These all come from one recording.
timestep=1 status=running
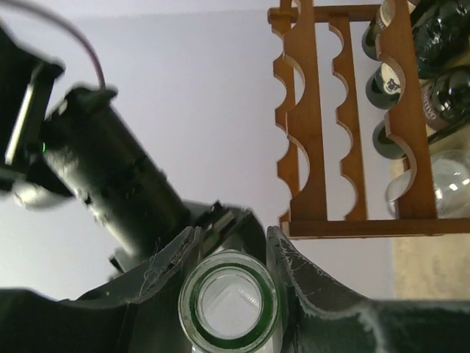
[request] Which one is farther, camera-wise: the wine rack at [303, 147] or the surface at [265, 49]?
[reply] The surface at [265, 49]
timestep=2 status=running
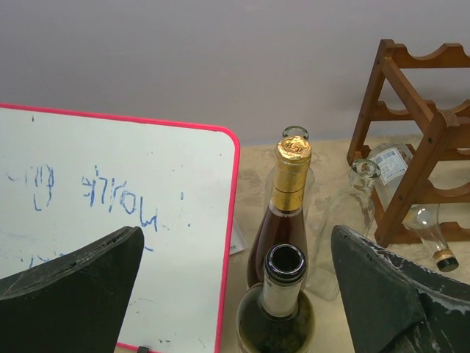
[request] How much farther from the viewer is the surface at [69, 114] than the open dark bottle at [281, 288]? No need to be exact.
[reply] About 189 mm
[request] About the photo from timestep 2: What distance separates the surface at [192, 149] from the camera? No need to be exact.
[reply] About 371 mm
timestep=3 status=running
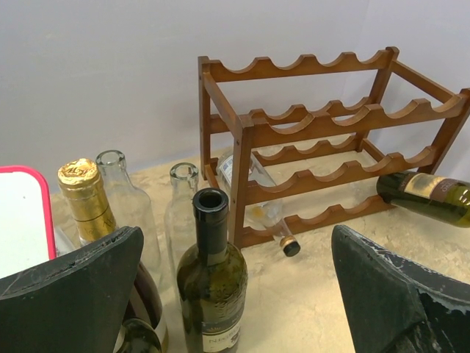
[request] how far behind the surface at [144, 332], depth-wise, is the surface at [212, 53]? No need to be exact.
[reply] About 377 mm
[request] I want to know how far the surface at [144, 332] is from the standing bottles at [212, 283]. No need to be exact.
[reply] About 71 mm
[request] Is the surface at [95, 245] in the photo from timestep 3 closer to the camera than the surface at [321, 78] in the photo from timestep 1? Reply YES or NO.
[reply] YES
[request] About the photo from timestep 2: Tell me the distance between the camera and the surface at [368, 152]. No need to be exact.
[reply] About 652 mm
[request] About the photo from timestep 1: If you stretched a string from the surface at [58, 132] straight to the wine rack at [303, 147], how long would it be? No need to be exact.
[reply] About 220 mm
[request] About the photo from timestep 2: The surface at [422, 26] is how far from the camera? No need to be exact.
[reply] About 570 mm
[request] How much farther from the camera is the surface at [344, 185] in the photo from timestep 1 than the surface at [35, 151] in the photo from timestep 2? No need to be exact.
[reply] 286 mm
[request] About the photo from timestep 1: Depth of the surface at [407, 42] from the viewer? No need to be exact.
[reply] About 341 mm
